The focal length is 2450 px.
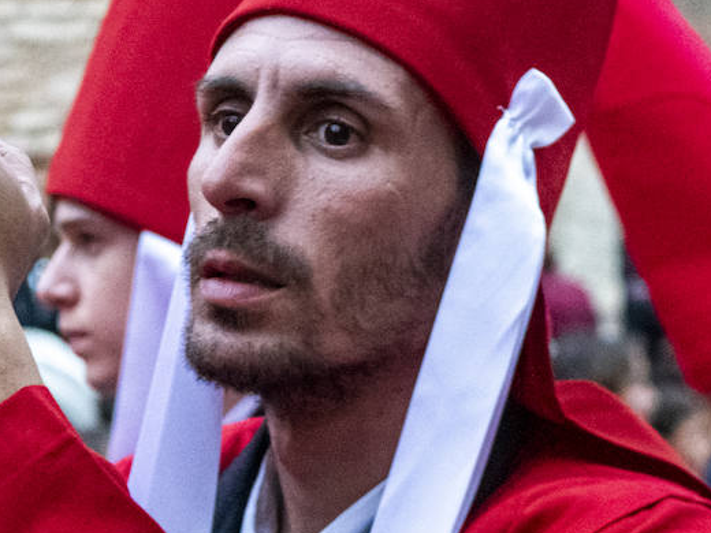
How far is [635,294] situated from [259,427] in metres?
6.24

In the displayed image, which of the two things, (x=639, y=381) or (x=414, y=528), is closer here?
(x=414, y=528)

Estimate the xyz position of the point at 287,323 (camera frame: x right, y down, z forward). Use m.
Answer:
(-0.06, 0.05, 2.28)

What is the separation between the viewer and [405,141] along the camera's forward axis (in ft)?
7.71

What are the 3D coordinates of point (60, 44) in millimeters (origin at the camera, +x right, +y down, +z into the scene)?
(-1377, -1041, 11420)

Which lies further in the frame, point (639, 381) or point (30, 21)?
point (30, 21)

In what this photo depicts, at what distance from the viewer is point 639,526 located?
2.13 meters

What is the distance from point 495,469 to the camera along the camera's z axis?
2354 mm

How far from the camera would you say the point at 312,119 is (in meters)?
2.35

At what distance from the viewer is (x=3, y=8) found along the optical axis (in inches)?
446

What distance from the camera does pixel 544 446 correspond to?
7.83 ft

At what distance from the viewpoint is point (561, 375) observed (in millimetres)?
6395

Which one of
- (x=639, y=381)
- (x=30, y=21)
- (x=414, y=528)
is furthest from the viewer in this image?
(x=30, y=21)

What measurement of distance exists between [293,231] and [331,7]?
23 centimetres

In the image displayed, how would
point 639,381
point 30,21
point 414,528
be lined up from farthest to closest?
point 30,21 → point 639,381 → point 414,528

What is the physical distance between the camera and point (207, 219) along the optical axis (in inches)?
91.9

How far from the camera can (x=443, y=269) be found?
2381 mm

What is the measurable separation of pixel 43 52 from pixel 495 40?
923cm

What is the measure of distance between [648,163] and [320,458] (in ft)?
4.35

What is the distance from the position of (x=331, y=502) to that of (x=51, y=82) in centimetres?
911

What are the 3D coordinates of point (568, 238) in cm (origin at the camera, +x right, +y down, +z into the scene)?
(99, -13, 1159)

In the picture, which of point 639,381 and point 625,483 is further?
point 639,381

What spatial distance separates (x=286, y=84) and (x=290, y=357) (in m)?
0.26
